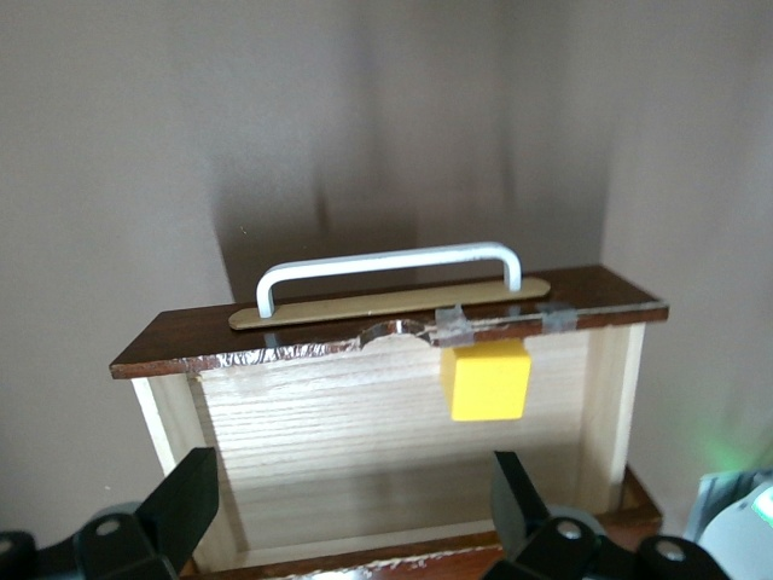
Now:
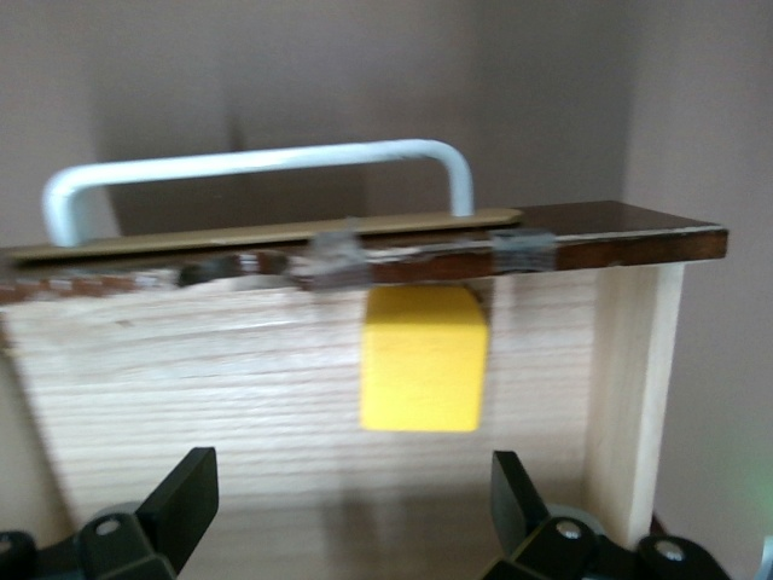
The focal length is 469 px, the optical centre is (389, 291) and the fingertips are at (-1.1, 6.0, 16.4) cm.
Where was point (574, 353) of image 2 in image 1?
[575, 362]
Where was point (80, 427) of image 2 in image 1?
[238, 426]
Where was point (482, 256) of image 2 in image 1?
[536, 326]
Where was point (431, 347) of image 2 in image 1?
[498, 371]
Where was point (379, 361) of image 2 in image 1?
[466, 381]
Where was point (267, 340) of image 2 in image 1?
[375, 362]
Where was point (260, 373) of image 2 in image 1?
[367, 385]
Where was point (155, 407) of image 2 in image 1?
[293, 411]
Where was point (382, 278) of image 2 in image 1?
[478, 339]
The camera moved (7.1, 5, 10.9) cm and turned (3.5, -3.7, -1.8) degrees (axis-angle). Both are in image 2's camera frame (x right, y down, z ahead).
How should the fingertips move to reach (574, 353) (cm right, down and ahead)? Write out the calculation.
Same point in image 1: (575, 362)
Lens distortion: small
Without the rotation = (575, 362) rotated by (-3.5, 3.7, 1.8) degrees = (611, 401)
Disparity in y = 401 − 353 = 48 px
Pixels from centre = 401 − 291 = 110 px
Depth = (focal length × move down − pixels from centre × move ahead) ÷ disparity = (469 × 5 − 110 × 10.9) ÷ 48 = (2345 − 1199) ÷ 48 = 1146 ÷ 48 = 23.9 cm
Right of the camera = (x − centre x) × depth ÷ focal length = (574 − 389) × 23.9 ÷ 469 = 9.4 cm
Down from the camera = (y − centre y) × depth ÷ focal length = (353 − 291) × 23.9 ÷ 469 = 3.2 cm
From the fingertips = (right, down, depth) − fingertips = (9.4, 3.2, 23.9) − (-1.1, 6.0, 16.4) = (10.5, -2.8, 7.5) cm
Would the fingertips close on that exact spot? no
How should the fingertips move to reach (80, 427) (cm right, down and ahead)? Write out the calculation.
Same point in image 1: (238, 426)
Lens distortion: small
Without the rotation = (238, 426) rotated by (-3.5, 3.7, 1.8) degrees = (264, 450)
Disparity in x = 264 − 80 = 184 px
Pixels from centre = 264 − 389 = -125 px
Depth = (focal length × move right − pixels from centre × move ahead) ÷ disparity = (469 × 7.1 − (-125) × 10.9) ÷ 184 = (3329.9 − (-1362.5)) ÷ 184 = 4692.4 ÷ 184 = 25.5 cm
Right of the camera ≈ -17.0 cm
Down from the camera ≈ 7.5 cm
From the fingertips = (right, down, depth) − fingertips = (-17.0, 7.5, 25.5) − (-1.1, 6.0, 16.4) = (-15.9, 1.5, 9.1) cm
Would the fingertips close on that exact spot? no
